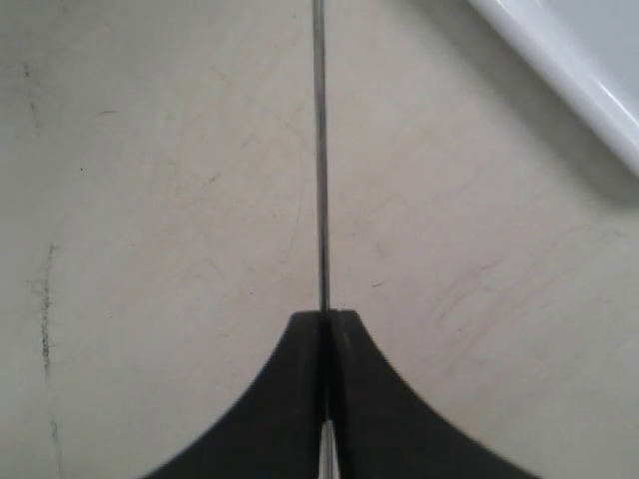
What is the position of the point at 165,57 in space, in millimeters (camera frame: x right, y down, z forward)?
(-55, -57, 177)

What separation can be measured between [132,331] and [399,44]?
0.16 m

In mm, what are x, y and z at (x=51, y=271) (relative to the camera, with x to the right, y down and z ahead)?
(-110, 23, 205)

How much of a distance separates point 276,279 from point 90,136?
0.09 meters

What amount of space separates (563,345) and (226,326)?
0.501 feet

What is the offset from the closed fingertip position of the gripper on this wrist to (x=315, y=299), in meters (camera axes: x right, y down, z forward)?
(-0.003, 0.004, 0.094)

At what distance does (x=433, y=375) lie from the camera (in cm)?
22.9

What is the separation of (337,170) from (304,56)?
0.146 feet

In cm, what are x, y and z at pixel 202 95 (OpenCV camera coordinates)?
(-4.3, -4.5, 18.2)

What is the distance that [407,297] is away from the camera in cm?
21.5

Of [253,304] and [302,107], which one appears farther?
[253,304]

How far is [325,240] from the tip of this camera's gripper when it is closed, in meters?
0.09

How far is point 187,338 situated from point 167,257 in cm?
4.0

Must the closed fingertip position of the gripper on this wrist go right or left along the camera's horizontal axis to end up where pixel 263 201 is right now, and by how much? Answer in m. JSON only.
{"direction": "left", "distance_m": 0.024}

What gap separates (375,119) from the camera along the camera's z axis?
187mm

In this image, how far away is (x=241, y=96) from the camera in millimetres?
183

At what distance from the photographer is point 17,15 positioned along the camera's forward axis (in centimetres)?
17.2

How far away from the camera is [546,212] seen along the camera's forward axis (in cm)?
20.3

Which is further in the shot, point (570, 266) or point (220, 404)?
point (220, 404)

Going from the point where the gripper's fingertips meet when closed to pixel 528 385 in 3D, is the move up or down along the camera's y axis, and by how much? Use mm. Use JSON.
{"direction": "down", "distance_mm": 47}

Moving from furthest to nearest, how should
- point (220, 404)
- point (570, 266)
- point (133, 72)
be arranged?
point (220, 404) → point (570, 266) → point (133, 72)

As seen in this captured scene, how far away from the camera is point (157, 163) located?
0.19 metres

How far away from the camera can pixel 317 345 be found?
0.10 meters

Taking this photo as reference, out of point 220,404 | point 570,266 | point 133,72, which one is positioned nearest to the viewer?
point 133,72

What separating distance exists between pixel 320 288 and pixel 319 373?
0.11 m

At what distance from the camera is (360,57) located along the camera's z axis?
0.589 feet

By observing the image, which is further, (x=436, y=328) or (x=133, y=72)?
(x=436, y=328)
